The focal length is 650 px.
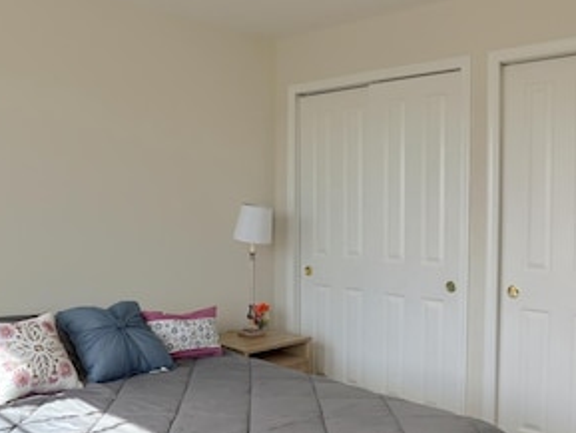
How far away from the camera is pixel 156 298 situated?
3.74 meters

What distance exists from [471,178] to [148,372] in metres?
1.93

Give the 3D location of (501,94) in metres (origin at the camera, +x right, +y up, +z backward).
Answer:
(1.09, 0.62, -3.41)

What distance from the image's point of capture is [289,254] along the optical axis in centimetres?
439

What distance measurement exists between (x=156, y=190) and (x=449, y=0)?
191 cm

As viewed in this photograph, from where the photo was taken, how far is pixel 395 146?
12.7 ft

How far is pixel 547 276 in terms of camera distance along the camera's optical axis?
3295 millimetres

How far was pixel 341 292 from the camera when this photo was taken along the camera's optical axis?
4140mm

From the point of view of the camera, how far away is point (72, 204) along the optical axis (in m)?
3.37

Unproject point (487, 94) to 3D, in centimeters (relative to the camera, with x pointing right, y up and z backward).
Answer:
(102, 62, -343)

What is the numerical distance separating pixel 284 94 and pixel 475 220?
1590mm

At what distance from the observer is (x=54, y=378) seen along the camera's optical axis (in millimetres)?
2603

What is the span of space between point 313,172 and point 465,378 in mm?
1586

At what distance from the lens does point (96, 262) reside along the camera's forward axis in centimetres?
347

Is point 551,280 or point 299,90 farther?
point 299,90

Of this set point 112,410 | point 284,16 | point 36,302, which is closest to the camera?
point 112,410

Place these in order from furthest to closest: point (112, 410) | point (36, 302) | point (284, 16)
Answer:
point (284, 16) > point (36, 302) > point (112, 410)

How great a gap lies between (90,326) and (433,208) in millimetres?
1951

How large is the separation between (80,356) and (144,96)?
1.55m

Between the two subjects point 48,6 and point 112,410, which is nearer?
point 112,410

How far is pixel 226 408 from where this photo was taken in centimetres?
247

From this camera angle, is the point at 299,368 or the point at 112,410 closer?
the point at 112,410

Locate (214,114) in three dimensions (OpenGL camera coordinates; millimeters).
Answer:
(-465, 629, -4057)
